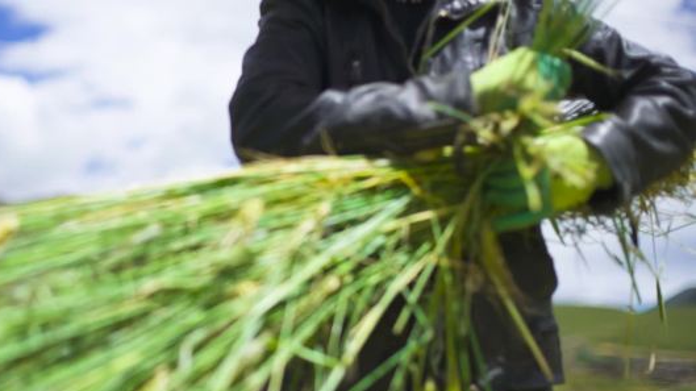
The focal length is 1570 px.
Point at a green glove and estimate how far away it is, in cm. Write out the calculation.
Location: (547, 183)
Opposite edges: (494, 208), (600, 156)
Apparent size = √((600 - 494)² + (208 - 156)²) = 118 px
Physical size ≈ 15.0 cm
Distance = focal length × physical size / apparent size = 1570 × 15.0 / 118 = 199.6 cm
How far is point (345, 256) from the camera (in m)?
1.92
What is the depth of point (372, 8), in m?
2.29
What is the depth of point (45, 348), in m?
1.77
